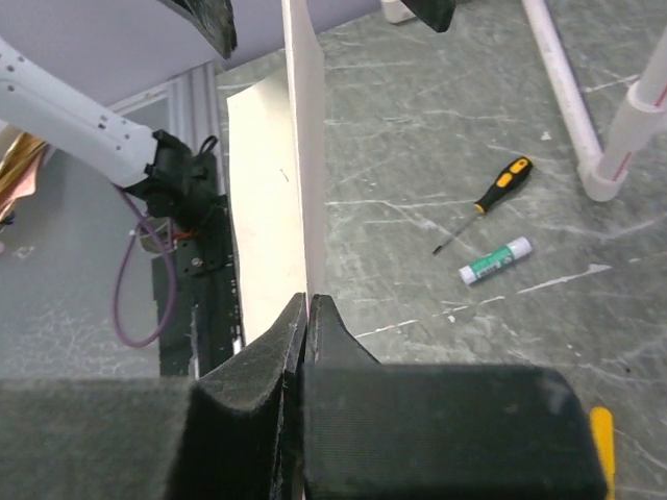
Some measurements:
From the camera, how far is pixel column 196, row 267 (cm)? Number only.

62.6

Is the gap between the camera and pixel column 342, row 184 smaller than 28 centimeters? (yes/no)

No.

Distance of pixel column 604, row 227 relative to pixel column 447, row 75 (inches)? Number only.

11.7

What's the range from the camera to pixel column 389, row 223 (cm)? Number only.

57.9

